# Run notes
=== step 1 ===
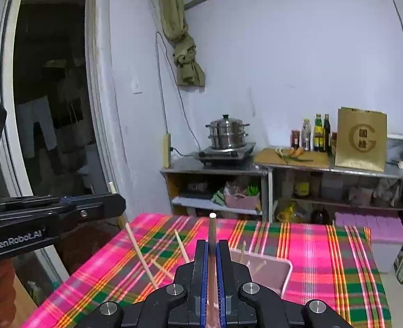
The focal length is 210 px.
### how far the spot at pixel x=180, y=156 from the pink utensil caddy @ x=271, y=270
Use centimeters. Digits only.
141.6

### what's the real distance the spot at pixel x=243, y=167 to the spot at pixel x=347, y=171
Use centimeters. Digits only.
60.0

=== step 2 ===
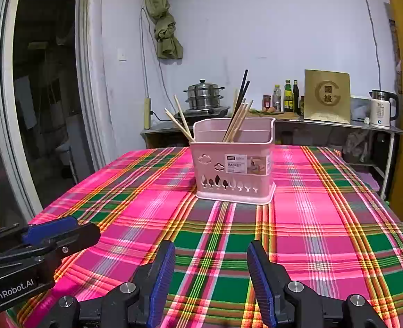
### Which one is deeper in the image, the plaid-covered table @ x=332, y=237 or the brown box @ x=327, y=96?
brown box

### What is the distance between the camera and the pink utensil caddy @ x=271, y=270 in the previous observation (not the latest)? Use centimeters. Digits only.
29.4

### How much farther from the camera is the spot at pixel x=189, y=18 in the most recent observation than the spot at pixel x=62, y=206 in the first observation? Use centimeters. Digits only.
146.5

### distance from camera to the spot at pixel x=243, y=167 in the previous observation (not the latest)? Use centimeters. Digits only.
124.2

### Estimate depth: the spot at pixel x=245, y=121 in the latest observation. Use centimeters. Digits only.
42.1

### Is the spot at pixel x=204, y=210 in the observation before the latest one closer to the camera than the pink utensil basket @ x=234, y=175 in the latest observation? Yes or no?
no

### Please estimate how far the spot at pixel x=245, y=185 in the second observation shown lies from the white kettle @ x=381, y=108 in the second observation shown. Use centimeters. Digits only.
121.4

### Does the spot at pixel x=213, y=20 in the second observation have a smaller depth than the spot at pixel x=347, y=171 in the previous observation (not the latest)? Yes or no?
no

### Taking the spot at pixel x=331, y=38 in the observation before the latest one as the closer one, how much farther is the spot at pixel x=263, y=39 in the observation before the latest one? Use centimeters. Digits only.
24.6

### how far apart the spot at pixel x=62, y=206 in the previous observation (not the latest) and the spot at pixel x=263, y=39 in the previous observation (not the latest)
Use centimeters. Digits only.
166.9

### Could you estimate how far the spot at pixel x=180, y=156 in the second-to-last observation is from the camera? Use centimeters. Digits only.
166.5

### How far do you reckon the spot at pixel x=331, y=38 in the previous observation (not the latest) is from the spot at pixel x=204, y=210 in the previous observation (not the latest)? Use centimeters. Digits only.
163.5

